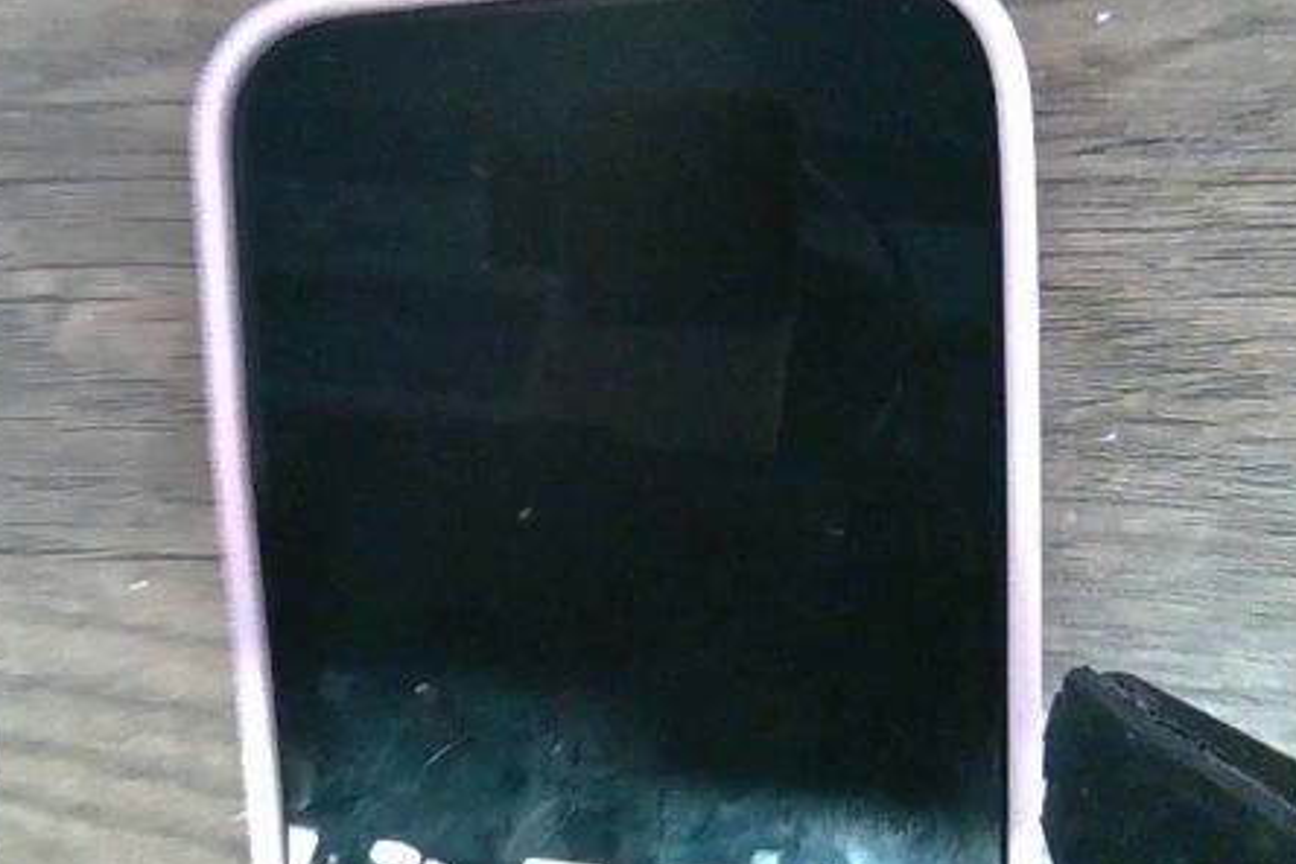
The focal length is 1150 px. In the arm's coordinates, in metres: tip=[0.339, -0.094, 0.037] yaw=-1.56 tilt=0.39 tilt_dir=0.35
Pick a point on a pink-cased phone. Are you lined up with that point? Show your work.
Pink-cased phone: pixel (626, 500)
Where the gripper would land: (535, 675)
Offset right in the image ≈ 0.009 m
Offset up in the image ≈ 0.018 m
Image right, in the arm's axes = (cos(yaw), sin(yaw)) = (cos(-1.56), sin(-1.56)) = (0.011, -1.000)
Image up, in the arm's axes = (-sin(yaw), cos(yaw)) = (1.000, 0.011)
Move = offset right × image right + offset up × image up = 0.009 × (0.011, -1.000) + 0.018 × (1.000, 0.011) = (0.018, -0.009) m
Goal = tip + move = (0.339, -0.094) + (0.018, -0.009) = (0.357, -0.103) m
Distance to move = √(0.018² + (-0.009)²) = 0.02012 m
Lined up (within 0.02 m)? 0.02012 ≥ 0.02, so no
